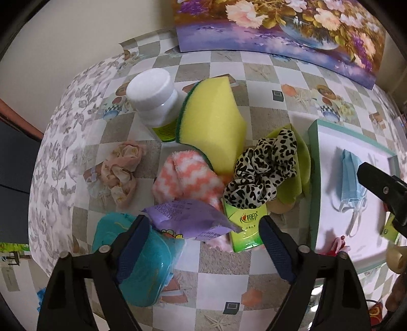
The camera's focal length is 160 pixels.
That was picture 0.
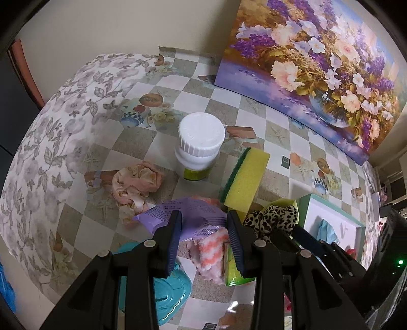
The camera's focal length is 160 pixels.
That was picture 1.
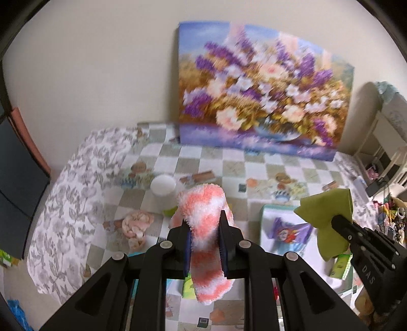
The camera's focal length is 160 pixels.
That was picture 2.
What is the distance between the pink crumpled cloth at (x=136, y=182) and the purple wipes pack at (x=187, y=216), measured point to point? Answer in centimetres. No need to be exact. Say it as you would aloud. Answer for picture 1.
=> eleven centimetres
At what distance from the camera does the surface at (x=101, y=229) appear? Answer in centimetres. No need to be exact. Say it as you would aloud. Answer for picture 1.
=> nineteen centimetres
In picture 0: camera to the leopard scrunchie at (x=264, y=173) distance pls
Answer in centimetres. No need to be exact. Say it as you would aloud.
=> fifteen centimetres
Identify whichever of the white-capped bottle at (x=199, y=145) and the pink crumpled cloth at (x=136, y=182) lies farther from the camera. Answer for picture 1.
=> the pink crumpled cloth
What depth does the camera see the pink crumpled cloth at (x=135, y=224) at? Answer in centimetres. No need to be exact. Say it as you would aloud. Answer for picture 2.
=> thirty-one centimetres
